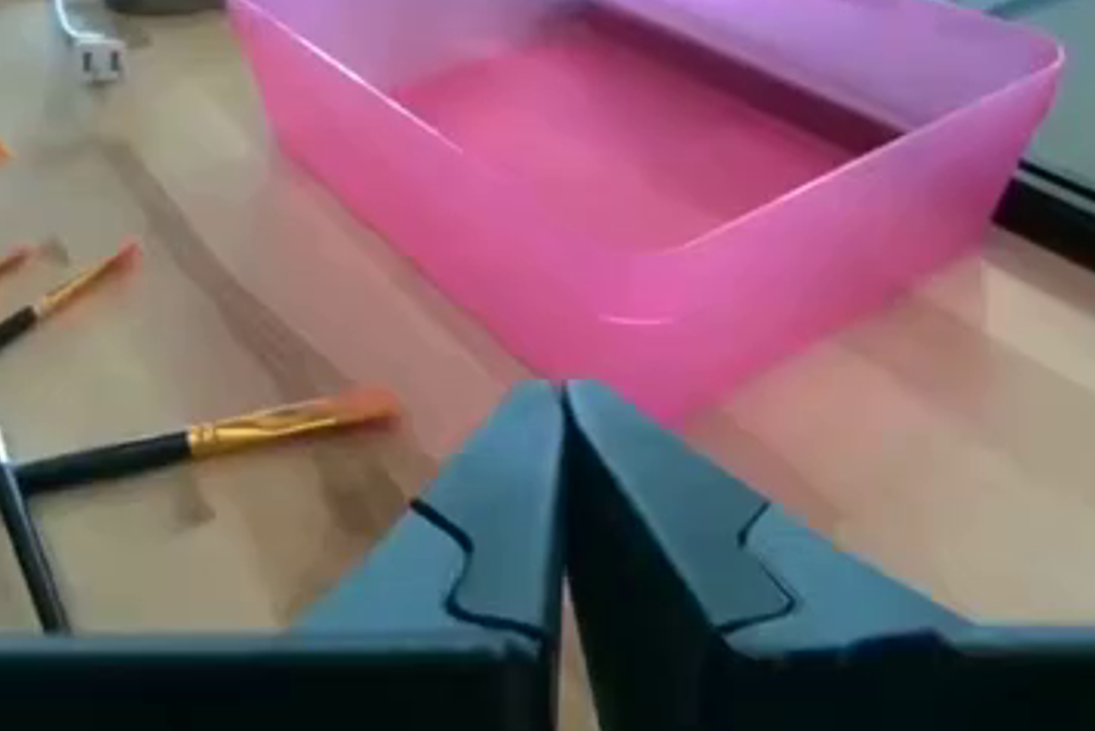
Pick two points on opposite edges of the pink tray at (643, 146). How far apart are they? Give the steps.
Physical size ≈ 27.7 cm
Edge pixels: (231, 26), (964, 258)
Size in the image = √((964 - 231)² + (258 - 26)²) = 769 px
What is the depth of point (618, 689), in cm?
8.6
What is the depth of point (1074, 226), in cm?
32.5
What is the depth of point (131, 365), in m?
0.313
